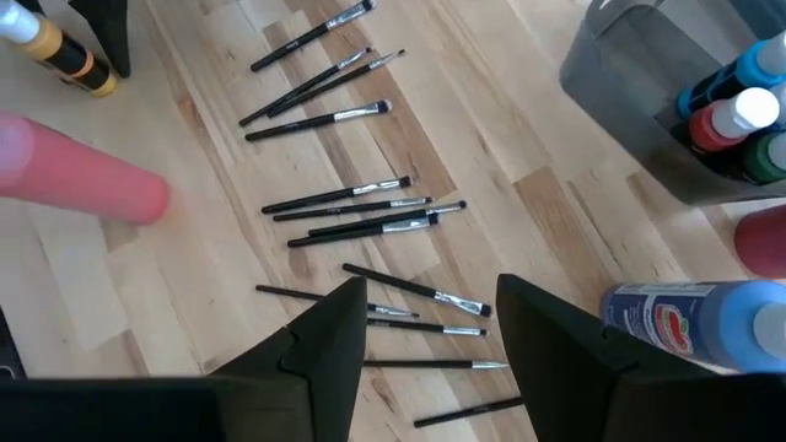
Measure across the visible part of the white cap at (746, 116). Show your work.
Actual span ≈ 2.4 cm
Opposite edges: (736, 96), (753, 130)
Span in pixels = √((753 − 736)² + (130 − 96)²) = 38 px
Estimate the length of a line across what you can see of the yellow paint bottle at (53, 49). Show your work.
Actual span ≈ 3.0 cm
Opposite edges: (44, 64), (64, 34)
Span in pixels = √((64 − 44)² + (64 − 34)²) = 36 px
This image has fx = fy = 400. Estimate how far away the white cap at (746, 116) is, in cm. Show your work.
Distance = focal length × actual span ÷ span in pixels = 400 × 2.4 ÷ 38 = 25.3 cm
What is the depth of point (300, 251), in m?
0.351
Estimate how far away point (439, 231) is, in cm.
35.0
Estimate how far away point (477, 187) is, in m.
0.355
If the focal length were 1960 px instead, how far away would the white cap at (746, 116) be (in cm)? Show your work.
Distance = focal length × actual span ÷ span in pixels = 1960 × 2.4 ÷ 38 = 123.8 cm
